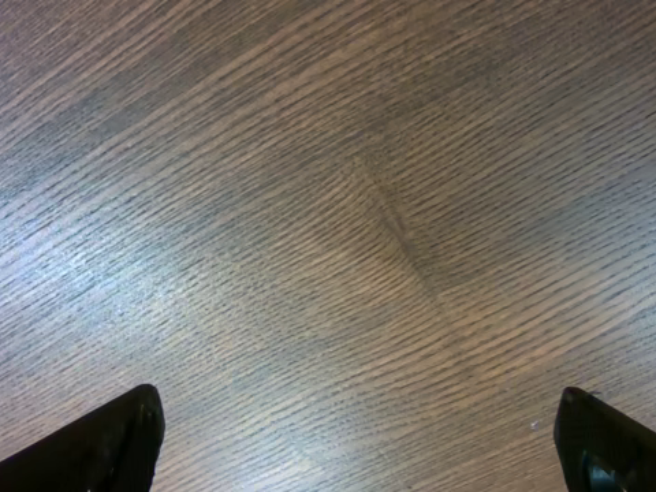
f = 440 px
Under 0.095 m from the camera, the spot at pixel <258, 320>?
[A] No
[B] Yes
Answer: A
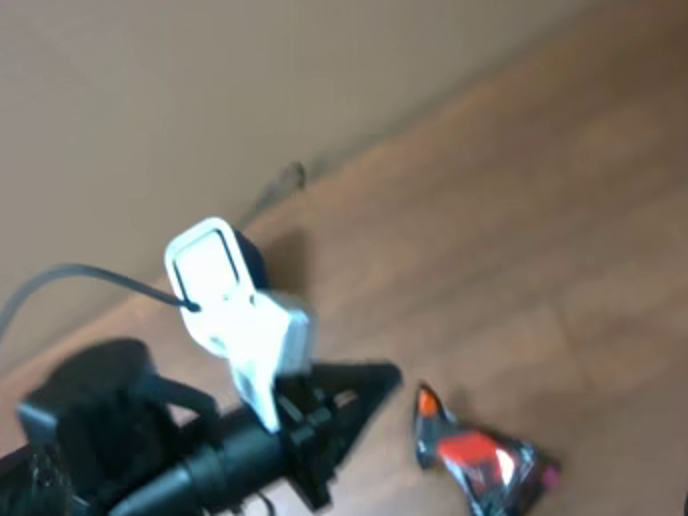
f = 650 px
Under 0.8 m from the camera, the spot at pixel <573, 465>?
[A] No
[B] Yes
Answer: B
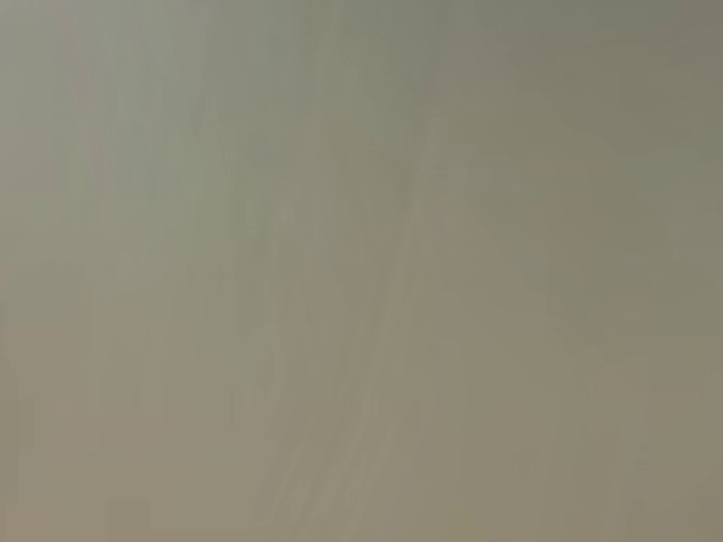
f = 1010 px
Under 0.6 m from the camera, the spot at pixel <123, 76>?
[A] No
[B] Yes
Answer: A
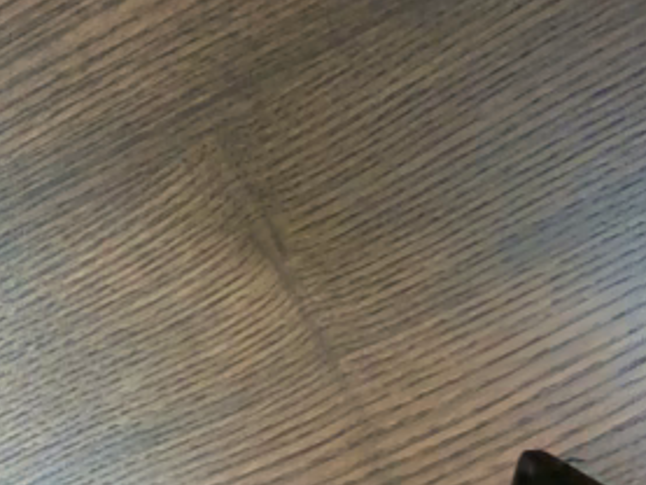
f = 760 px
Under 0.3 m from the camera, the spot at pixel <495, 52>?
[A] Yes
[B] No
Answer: A
